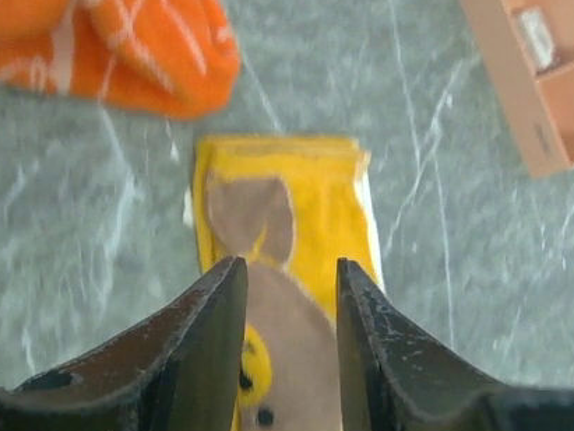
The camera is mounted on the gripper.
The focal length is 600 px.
| the spot at x=450, y=160 depth | 19.3in |
| the spot at x=50, y=206 z distance from camera | 12.6in |
| distance from camera to the spot at x=2, y=304 | 11.8in |
| the spot at x=521, y=272 depth value | 20.1in |
| Euclidean distance the spot at x=476, y=273 to the spot at x=2, y=304 | 13.5in |
